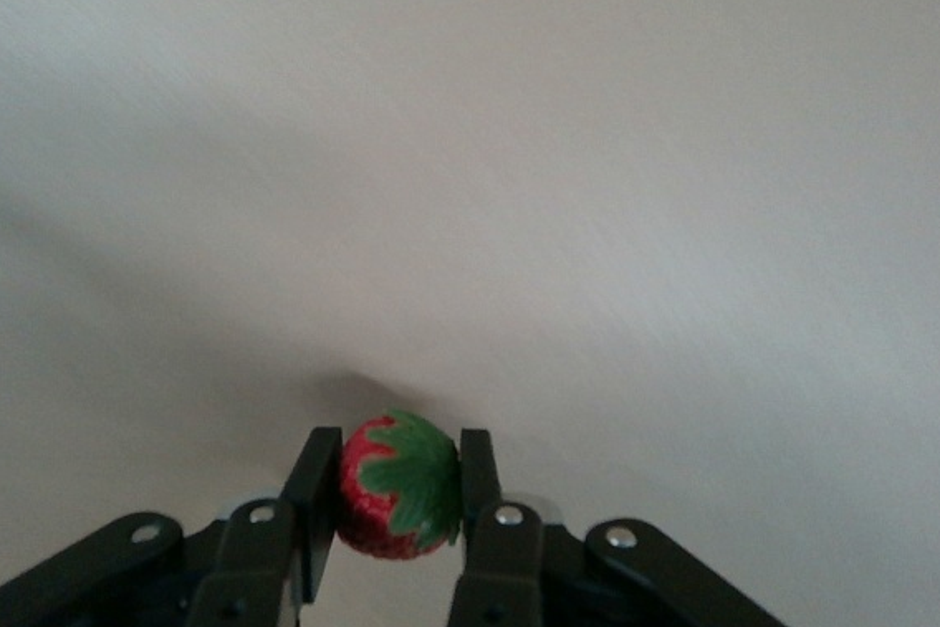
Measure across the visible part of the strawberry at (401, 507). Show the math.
Actual size ≈ 3.2 cm
Endpoints: (400, 560), (404, 413)
Size in pixels = √((404 - 400)² + (560 - 413)²) = 147 px
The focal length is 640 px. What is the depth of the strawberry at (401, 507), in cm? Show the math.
Depth = focal length · actual size / size in pixels = 640 · 3.2 / 147 = 13.9 cm
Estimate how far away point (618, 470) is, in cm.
18.2
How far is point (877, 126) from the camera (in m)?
0.183
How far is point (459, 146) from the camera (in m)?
0.174
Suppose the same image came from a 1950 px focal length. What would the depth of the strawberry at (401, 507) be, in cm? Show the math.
Depth = focal length · actual size / size in pixels = 1950 · 3.2 / 147 = 42.4 cm
